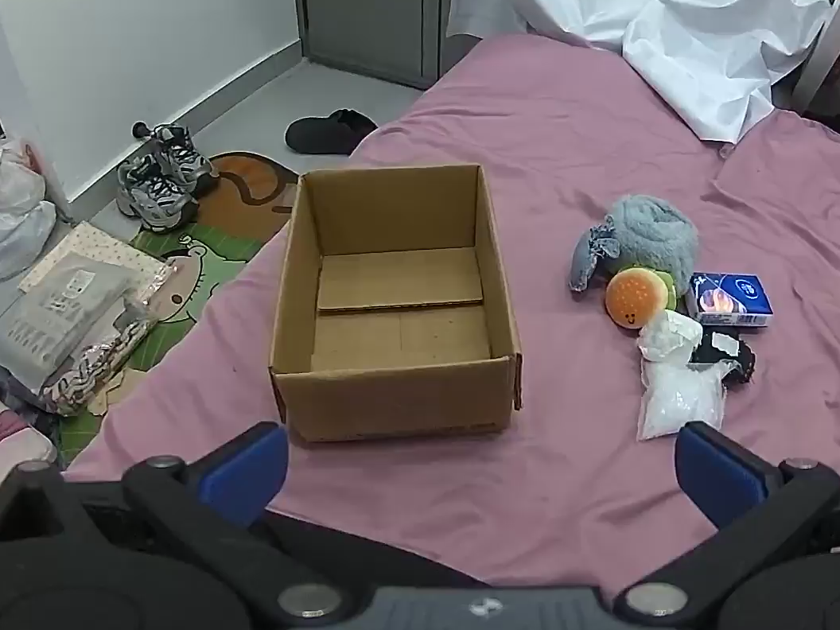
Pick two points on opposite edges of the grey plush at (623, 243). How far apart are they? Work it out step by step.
Physical span ~ 10.1 cm
Edge pixels: (579, 242), (697, 246)
Span in pixels = sqrt((697 - 579)**2 + (246 - 242)**2) = 118 px
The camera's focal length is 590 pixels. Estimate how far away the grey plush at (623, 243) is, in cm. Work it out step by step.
Depth = focal length * physical span / span in pixels = 590 * 10.1 / 118 = 50.5 cm
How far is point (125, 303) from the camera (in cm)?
98.3
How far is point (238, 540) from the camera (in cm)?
6.8
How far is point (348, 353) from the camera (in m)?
0.455
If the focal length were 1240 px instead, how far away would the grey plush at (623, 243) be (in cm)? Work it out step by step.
Depth = focal length * physical span / span in pixels = 1240 * 10.1 / 118 = 106.1 cm
